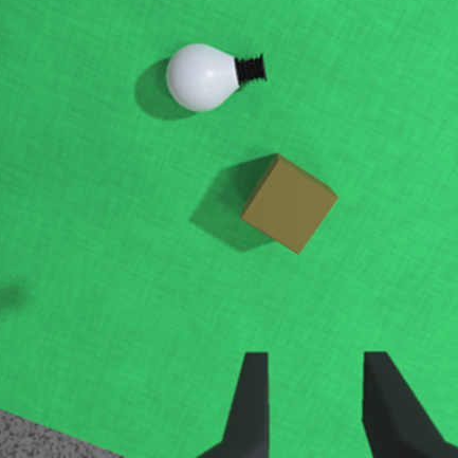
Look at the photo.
TCP to pixel [18, 1] along tool axis - 18.4 cm.
closest to fingertips between the bulb and the block - The block.
distance, fingertips to pixel [305, 135] - 19.4 cm.
pixel [18, 1] above/below tool axis (wrist cam) - Up: 13.4 cm.
